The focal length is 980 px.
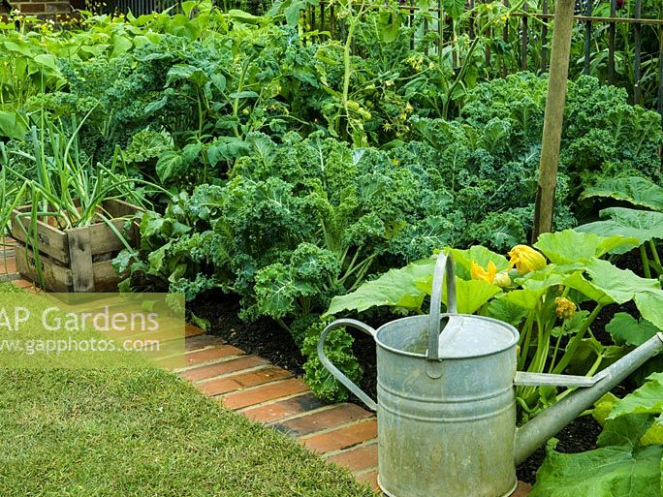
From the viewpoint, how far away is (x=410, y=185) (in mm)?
3816

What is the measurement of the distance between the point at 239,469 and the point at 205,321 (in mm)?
1410

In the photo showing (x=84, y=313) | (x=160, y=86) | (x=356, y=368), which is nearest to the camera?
(x=356, y=368)

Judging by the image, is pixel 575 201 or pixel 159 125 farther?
pixel 159 125

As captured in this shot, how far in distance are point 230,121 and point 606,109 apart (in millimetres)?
1894

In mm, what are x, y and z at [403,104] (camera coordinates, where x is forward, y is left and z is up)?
(5095, -378, 755)

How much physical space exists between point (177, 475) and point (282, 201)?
121 centimetres

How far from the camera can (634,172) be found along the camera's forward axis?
4.18 metres

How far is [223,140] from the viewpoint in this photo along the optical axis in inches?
186

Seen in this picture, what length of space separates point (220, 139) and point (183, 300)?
0.89 m

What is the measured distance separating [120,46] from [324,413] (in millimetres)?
3867

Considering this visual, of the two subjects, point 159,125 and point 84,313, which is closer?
point 84,313

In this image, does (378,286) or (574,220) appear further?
(574,220)

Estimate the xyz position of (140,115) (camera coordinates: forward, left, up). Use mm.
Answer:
(5050, 989, 686)

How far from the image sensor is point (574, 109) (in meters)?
4.29

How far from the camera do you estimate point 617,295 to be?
8.69 feet

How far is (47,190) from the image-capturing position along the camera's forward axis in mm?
4598

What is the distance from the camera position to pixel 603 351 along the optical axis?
314 centimetres

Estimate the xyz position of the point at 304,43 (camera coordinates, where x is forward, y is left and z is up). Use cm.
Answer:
(633, 17, 133)

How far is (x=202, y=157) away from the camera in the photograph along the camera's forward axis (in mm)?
4966

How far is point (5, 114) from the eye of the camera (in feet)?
19.8

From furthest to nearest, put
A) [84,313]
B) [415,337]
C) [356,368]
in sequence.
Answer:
[84,313] > [356,368] > [415,337]

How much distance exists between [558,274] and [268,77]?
2535 mm
